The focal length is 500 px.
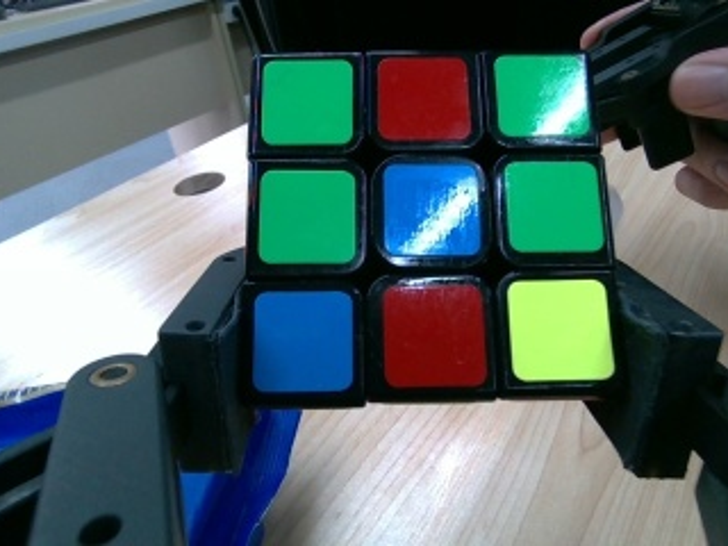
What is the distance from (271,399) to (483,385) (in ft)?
0.107

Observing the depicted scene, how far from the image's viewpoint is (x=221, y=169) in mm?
491

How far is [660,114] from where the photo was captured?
196 millimetres

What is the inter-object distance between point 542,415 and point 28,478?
200 mm

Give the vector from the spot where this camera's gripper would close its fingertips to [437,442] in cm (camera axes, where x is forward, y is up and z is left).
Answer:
(10.3, -7.2, -2.3)

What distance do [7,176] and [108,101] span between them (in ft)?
1.187

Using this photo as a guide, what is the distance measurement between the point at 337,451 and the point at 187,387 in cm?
15.5

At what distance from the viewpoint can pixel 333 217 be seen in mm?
79

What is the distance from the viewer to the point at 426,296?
0.078 m

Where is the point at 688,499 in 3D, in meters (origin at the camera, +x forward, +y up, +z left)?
(0.182, -0.084, -0.120)

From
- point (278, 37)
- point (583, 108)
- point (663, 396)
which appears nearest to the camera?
point (663, 396)

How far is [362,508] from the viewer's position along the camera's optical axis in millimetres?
194

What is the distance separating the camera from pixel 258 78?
0.081 meters

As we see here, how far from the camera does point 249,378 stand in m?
0.079

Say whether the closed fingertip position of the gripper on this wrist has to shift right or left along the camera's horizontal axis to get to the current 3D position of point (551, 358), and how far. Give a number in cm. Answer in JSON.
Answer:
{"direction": "right", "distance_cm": 1.9}

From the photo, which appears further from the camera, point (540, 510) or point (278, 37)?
point (278, 37)

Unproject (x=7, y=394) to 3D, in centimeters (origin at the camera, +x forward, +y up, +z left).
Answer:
(20.8, -5.2, 15.2)

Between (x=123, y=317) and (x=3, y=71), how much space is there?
1.343 metres

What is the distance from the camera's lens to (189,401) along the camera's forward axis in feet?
0.245

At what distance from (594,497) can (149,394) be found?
0.592 feet

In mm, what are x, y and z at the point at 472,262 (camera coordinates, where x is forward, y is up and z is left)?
(81, 2, -18)

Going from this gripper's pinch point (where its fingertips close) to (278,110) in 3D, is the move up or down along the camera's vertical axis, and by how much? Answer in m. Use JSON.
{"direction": "up", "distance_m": 0.028}

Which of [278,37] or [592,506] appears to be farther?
[278,37]

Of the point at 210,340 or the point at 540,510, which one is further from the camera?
the point at 540,510

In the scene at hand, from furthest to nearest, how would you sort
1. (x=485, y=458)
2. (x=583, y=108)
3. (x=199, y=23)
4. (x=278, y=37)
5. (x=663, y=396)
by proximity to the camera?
(x=199, y=23) → (x=278, y=37) → (x=485, y=458) → (x=583, y=108) → (x=663, y=396)

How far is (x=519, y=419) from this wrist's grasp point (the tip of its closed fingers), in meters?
0.138

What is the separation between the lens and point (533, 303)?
0.257 ft
